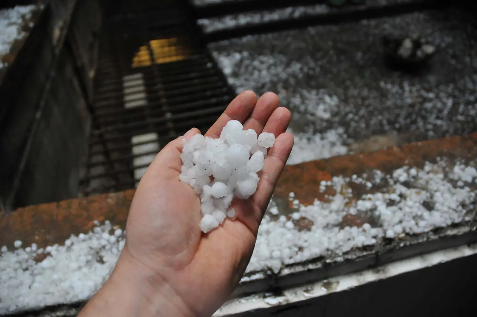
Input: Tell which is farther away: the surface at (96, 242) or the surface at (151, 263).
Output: The surface at (96, 242)
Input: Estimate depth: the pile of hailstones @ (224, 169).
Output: 32.8 centimeters
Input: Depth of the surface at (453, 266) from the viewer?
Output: 35.5 centimeters
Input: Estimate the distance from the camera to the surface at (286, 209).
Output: 36.2 centimeters
